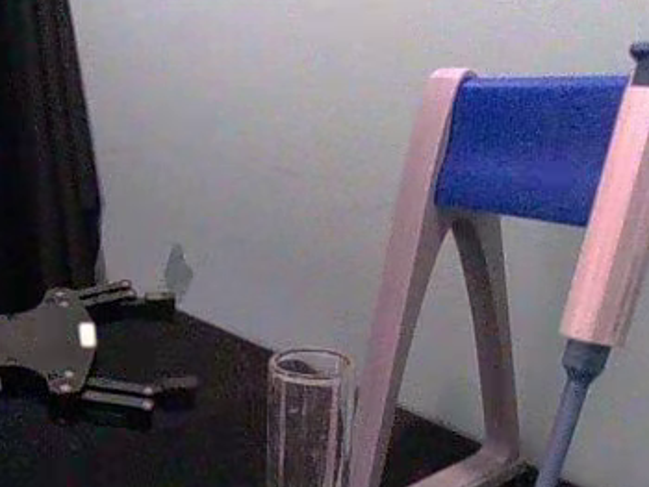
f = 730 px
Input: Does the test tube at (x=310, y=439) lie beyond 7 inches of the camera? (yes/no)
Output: no
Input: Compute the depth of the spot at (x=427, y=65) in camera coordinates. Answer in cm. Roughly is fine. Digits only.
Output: 55
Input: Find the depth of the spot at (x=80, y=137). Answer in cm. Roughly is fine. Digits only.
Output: 99
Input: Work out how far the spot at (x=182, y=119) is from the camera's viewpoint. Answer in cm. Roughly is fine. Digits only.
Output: 82
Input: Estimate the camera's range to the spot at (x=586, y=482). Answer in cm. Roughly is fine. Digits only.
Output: 50
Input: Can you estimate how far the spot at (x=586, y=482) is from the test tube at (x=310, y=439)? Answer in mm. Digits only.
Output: 426
